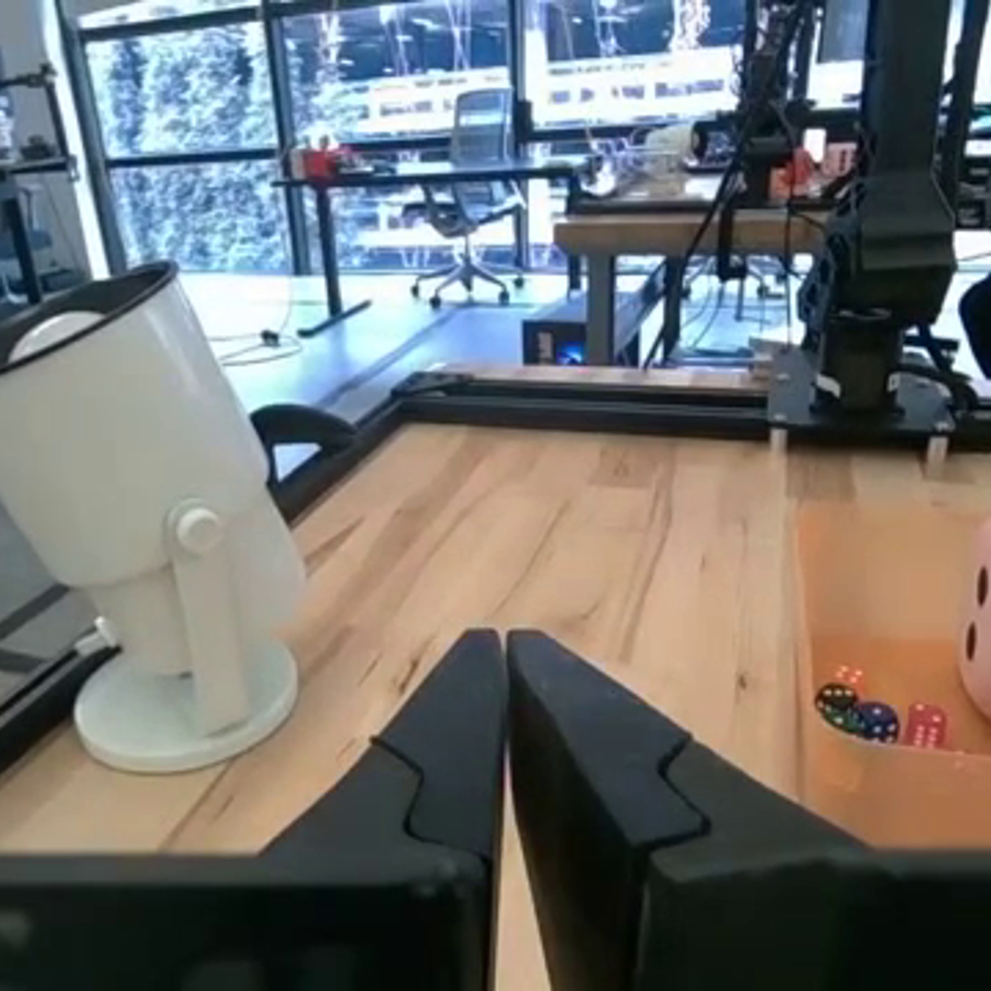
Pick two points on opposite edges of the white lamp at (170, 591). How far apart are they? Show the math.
True span ≈ 21.2 cm
Edges: (43, 307), (241, 749)
Apparent span = √((241 - 43)² + (749 - 307)²) = 484 px
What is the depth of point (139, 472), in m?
0.335
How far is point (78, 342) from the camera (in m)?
0.319
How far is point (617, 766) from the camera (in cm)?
7.1
